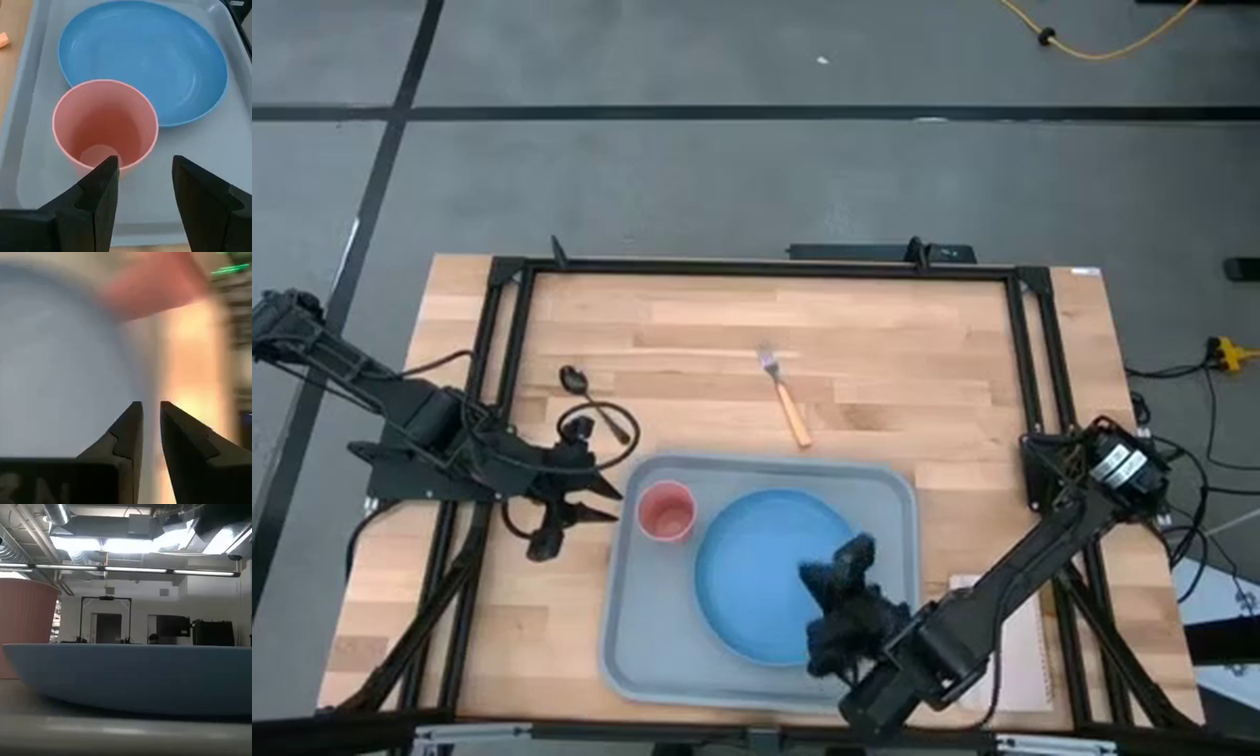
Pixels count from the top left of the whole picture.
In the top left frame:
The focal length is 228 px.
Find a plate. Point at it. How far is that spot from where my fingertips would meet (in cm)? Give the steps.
Where the fingertips would meet: at (144, 168), depth ≈ 11.0 cm
Plate: at (141, 59), depth ≈ 37.5 cm
Forward = object depth - fingertip depth = 37.5 - 11.0 = 26.5 cm
Right of the fingertips ≈ 2.1 cm
Down from the fingertips ≈ -13.2 cm
Total distance = √(forward² + right² + down²) = √(26.5² + 2.1² + (-13.2)²) = 29.7 cm
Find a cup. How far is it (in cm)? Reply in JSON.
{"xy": [106, 126], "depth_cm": 25.0}
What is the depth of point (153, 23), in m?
0.406
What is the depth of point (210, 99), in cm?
32.7
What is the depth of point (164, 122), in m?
0.311
